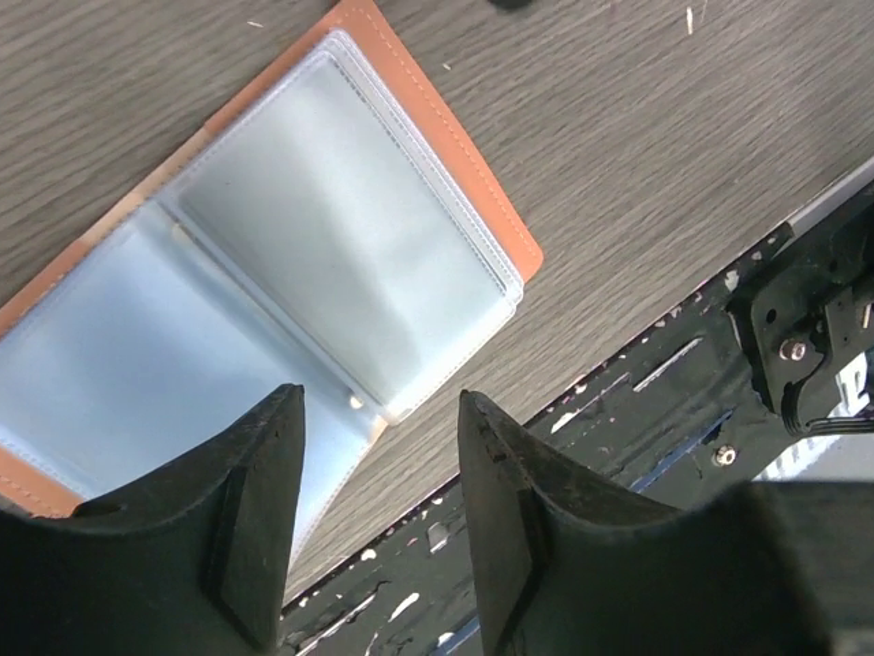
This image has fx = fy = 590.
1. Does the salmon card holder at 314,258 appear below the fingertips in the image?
No.
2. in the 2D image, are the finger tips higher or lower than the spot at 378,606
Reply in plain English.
In the 2D image, the finger tips appear higher than the spot at 378,606.
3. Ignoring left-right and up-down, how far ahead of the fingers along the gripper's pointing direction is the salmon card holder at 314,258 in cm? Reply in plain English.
Something like 3.5 centimeters.
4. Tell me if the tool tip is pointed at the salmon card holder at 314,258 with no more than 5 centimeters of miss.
Yes.
